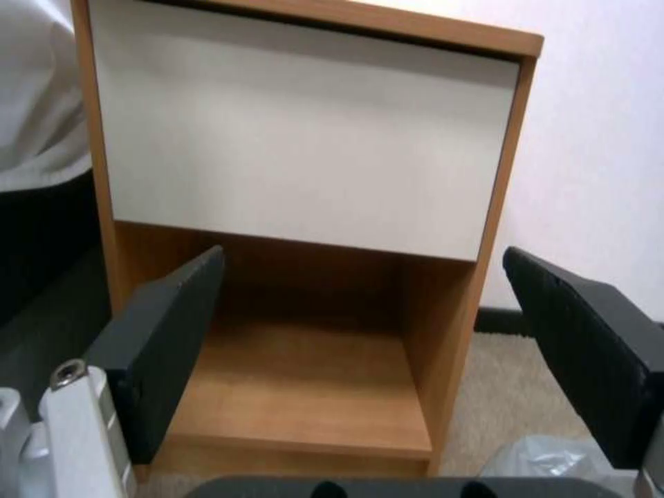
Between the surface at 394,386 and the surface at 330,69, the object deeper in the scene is the surface at 394,386.
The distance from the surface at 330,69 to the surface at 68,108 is 28.3 cm.
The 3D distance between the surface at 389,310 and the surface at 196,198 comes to 42.8 cm.
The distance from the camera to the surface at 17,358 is 35.1 cm.
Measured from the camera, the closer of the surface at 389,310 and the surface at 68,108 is the surface at 68,108.
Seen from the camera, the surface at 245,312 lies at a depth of 59.5 cm.
